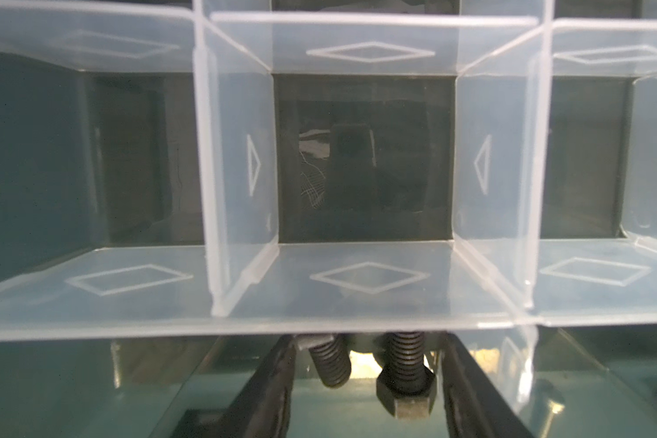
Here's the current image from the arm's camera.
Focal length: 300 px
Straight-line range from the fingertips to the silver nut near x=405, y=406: 3.2 cm.
